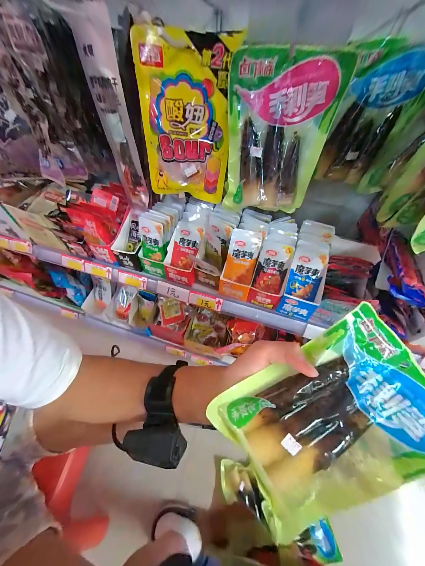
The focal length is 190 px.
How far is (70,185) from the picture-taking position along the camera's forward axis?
1.789 feet

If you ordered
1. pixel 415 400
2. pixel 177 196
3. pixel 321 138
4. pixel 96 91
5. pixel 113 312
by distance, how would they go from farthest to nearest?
pixel 113 312
pixel 177 196
pixel 96 91
pixel 321 138
pixel 415 400

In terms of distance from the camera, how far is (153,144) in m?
0.331

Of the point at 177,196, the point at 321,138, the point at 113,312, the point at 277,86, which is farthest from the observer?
the point at 113,312

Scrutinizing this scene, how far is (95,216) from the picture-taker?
43.2 centimetres

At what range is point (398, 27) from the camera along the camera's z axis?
0.965 feet

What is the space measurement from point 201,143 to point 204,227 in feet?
0.547

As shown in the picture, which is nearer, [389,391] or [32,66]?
[389,391]

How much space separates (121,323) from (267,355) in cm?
71.9

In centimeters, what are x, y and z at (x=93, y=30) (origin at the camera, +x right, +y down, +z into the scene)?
(-16.9, -35.8, 26.9)

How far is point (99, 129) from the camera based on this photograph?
0.429m

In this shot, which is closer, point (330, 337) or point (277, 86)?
point (330, 337)

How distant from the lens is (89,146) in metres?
0.411

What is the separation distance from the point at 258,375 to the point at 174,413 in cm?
11.6

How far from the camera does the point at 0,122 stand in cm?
40.3

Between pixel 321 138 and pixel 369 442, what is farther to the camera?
pixel 321 138

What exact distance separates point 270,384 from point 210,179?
0.352 m

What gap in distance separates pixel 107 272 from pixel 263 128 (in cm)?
48.3

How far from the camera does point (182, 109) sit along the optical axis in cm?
29.1

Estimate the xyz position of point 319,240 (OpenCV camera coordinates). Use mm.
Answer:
(239, -94, 426)

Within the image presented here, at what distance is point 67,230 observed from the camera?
0.481 metres

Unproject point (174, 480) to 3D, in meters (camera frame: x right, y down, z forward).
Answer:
(-0.131, 0.678, 0.651)

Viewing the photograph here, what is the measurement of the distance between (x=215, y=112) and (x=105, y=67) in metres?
0.185
